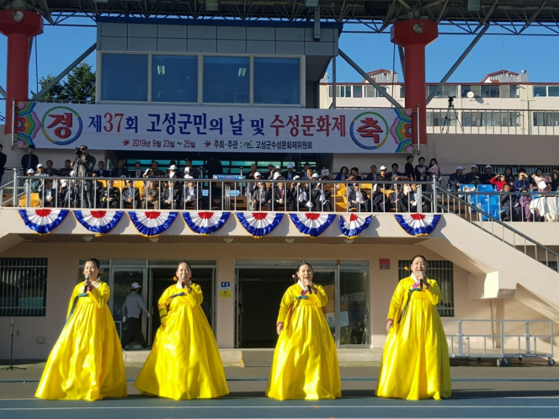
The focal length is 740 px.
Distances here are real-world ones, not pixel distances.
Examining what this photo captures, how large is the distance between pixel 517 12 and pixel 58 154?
14.3 meters

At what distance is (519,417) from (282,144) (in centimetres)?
1364

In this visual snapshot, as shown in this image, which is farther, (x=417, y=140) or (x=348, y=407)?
(x=417, y=140)

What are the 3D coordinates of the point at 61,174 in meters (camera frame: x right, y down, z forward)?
(-5.06, -0.82, 17.16)

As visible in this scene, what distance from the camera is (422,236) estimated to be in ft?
52.7

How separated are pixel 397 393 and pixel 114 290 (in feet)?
33.9

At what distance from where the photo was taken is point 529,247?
1753cm

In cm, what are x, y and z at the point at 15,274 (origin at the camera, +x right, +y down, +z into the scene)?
(-634, 155, 1773)

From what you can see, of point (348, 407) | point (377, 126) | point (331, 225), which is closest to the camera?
point (348, 407)

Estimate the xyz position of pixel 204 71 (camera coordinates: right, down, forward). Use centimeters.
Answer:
(-217, -401, 2139)

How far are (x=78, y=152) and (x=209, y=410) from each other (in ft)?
31.7

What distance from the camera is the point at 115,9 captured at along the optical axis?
860 inches

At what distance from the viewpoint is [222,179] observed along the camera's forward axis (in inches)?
631

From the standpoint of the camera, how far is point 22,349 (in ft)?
57.3

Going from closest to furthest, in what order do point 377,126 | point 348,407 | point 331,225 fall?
point 348,407 < point 331,225 < point 377,126

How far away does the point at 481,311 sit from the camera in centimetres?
1811

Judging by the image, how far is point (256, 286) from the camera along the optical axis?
18531mm

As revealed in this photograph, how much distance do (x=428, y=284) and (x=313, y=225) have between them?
630 cm

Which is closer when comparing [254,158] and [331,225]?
[331,225]

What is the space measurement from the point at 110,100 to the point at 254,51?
438cm

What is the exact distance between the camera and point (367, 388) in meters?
10.9

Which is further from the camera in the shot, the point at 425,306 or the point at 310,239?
the point at 310,239

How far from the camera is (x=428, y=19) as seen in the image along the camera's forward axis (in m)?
22.0
